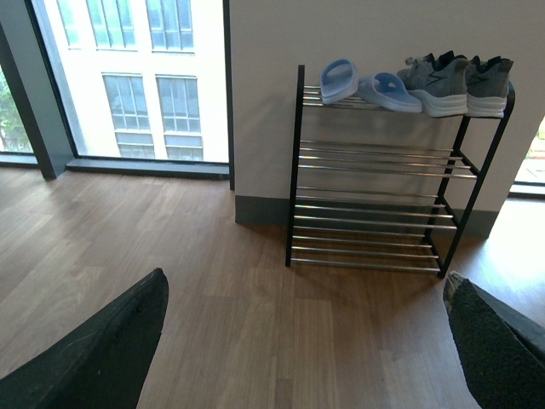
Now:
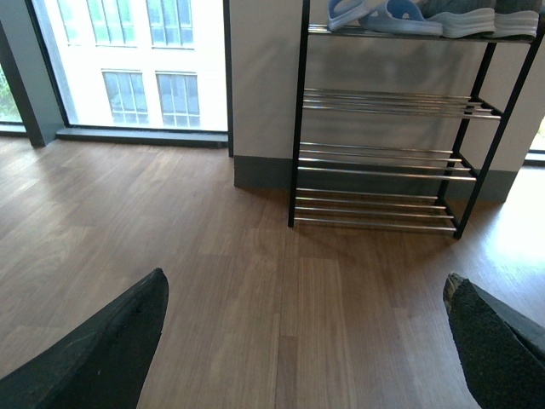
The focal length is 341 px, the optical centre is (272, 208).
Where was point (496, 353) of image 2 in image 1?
on the gripper
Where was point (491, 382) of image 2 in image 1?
on the gripper
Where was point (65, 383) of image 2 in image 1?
on the gripper
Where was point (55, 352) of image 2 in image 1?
on the gripper
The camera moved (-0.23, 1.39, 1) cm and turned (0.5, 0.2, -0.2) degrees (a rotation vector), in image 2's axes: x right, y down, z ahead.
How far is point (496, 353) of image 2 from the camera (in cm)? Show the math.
Same point in image 1: it moves with the camera, so can't triangulate
Estimated depth ~ 7.7 cm
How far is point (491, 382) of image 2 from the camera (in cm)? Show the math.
Same point in image 1: it moves with the camera, so can't triangulate
Estimated depth ~ 7.8 cm
